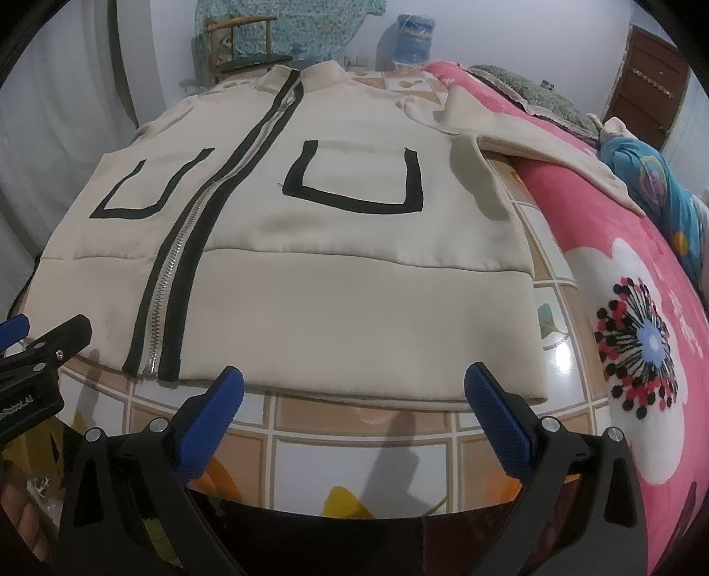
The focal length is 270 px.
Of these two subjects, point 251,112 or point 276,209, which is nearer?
point 276,209

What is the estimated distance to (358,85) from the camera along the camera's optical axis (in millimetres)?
391

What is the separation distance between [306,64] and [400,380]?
208.4cm

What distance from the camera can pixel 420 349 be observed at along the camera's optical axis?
0.145 metres

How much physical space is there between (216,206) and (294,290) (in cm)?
9.7

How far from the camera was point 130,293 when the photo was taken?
14.6 cm

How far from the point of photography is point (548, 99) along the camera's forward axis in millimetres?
438

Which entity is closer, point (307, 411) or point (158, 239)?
point (307, 411)

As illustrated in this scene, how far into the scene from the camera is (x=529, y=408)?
0.234ft

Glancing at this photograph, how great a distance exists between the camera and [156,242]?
0.168 m

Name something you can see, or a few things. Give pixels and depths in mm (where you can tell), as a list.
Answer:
- brown door (652, 79)
- pink floral blanket (621, 275)
- bed (553, 310): 157 mm

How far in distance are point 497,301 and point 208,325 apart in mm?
174

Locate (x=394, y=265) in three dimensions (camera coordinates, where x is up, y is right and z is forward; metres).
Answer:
(0.018, 0.027, 0.173)

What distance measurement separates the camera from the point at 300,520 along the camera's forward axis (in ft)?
0.335

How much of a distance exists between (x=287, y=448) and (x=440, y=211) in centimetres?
20.0

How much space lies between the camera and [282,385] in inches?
5.22

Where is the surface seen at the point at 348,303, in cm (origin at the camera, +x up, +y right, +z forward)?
(-0.6, -0.3, 15.8)

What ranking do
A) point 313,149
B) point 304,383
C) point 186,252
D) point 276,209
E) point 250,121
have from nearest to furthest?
point 304,383, point 186,252, point 276,209, point 313,149, point 250,121
